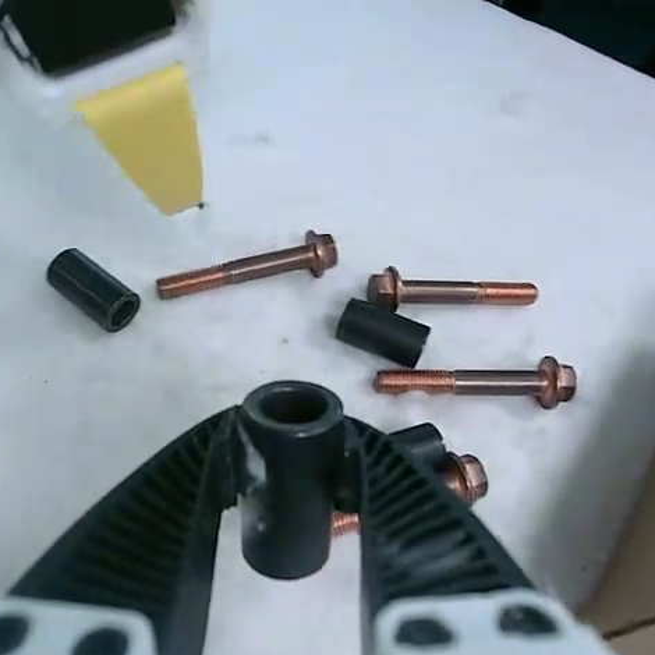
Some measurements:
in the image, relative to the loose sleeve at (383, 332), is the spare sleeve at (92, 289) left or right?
left

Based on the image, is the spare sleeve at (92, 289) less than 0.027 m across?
yes

